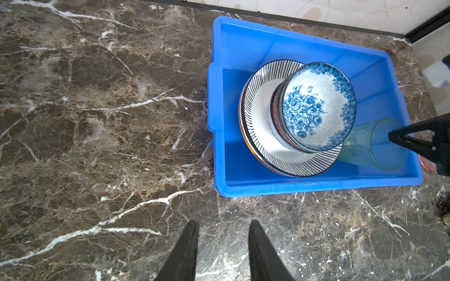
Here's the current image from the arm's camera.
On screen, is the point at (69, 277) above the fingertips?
No
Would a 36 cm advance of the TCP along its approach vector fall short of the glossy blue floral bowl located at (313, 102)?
No
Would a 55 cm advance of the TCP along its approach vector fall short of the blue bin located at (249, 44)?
No
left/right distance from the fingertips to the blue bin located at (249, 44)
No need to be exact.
Right by 5 cm
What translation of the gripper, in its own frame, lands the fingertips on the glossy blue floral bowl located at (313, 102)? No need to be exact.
Right by 16 cm, then up by 2 cm, then forward by 20 cm
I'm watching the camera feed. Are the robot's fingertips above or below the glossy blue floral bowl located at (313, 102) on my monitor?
Below
